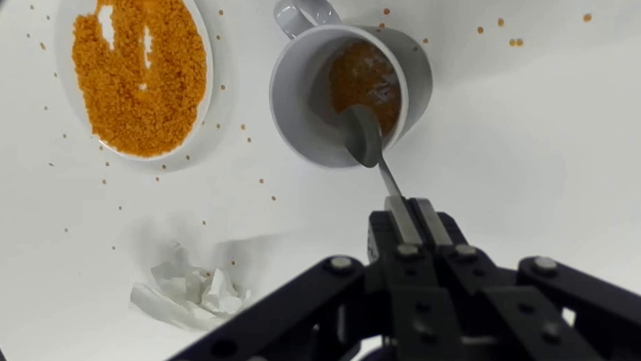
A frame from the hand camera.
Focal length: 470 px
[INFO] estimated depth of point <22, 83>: 52 centimeters
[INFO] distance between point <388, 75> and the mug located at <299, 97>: 8 centimeters
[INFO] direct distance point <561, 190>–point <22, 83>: 55 centimeters
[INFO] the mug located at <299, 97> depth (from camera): 32 centimeters
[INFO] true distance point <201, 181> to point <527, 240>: 30 centimeters
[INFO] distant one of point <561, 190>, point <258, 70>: point <258, 70>
